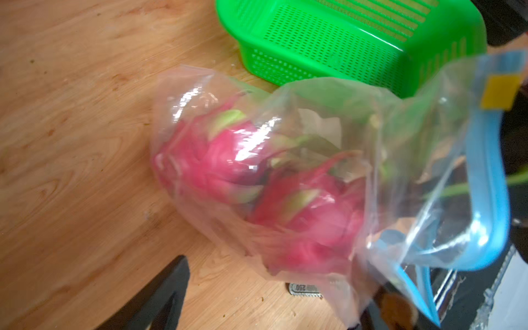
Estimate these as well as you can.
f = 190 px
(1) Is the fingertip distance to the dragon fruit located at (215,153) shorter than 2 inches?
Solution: No.
